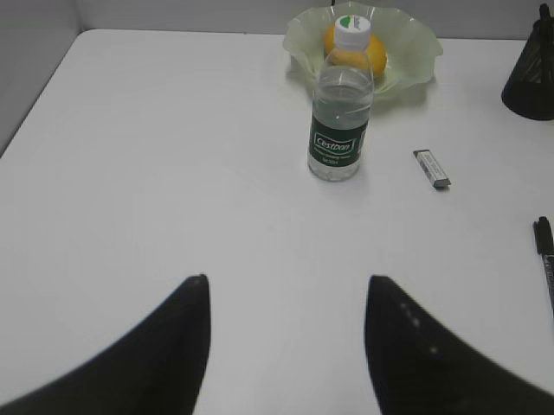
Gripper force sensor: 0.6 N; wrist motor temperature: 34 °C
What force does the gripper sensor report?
0.6 N

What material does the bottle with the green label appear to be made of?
The bottle appears to be made of clear plastic.

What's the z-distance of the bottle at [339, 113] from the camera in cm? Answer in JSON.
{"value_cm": 40.8}

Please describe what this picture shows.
The picture shows a white tabletop with a clear bottle, a pale green bowl holding orange fruit, a few small items at the right, and two dark gripper fingers at the bottom edge.

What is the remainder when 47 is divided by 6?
The remainder is 5.

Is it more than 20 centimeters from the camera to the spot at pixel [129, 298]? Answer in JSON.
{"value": true}

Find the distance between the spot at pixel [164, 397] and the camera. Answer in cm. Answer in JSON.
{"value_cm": 8.1}

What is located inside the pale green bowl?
Orange, rounded fruit is inside the bowl.

